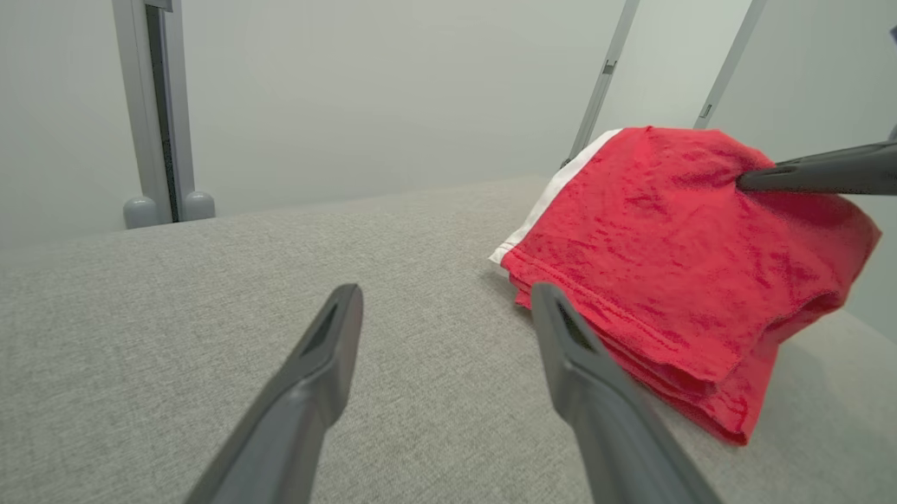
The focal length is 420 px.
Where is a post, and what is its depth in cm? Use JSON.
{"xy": [153, 84], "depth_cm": 51.8}
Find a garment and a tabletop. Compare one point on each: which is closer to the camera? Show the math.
Garment: pixel (665, 266), depth ≈ 24.5 cm
Tabletop: pixel (160, 326), depth ≈ 21.0 cm
Depths: 21.0 < 24.5
Closer to the camera: tabletop
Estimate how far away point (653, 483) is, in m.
0.056
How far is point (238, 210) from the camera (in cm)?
66.3
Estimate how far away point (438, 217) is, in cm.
39.5
